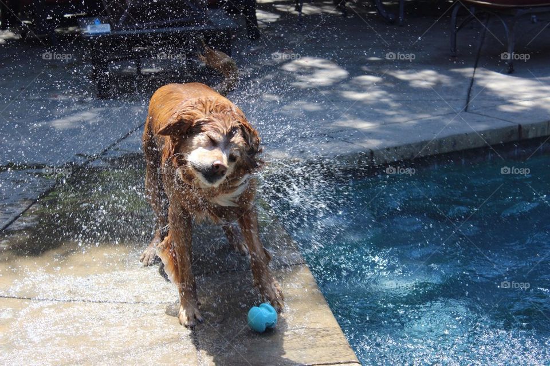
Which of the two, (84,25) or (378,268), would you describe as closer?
(378,268)

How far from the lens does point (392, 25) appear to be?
1052 centimetres

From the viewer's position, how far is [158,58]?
28.7 feet

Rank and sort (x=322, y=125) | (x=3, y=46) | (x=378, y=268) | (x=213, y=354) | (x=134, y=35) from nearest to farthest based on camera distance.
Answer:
(x=213, y=354), (x=378, y=268), (x=322, y=125), (x=134, y=35), (x=3, y=46)

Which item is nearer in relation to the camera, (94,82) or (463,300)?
(463,300)

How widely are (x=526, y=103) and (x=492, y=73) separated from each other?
1310 mm

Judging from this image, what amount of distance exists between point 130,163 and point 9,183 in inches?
37.0

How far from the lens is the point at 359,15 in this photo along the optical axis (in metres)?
11.3

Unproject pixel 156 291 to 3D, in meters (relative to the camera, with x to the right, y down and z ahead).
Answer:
(-0.66, 0.60, 3.59)

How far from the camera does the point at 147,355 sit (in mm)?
2979

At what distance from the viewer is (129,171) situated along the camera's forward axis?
521cm

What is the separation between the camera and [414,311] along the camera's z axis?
3947mm

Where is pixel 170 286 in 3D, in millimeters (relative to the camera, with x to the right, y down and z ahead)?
(-589, 583, 3654)

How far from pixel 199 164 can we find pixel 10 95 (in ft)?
18.3

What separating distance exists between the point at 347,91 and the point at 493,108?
1617 millimetres

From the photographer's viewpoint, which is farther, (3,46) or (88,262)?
(3,46)

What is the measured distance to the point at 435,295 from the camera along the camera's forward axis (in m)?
4.11

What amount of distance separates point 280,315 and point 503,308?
154 cm

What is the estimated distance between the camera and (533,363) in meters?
3.45

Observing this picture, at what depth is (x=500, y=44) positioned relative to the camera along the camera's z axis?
361 inches

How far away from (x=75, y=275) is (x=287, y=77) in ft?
15.5

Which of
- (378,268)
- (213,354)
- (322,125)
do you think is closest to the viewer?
(213,354)

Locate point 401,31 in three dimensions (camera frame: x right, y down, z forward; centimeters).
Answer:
(198, -237, 1014)
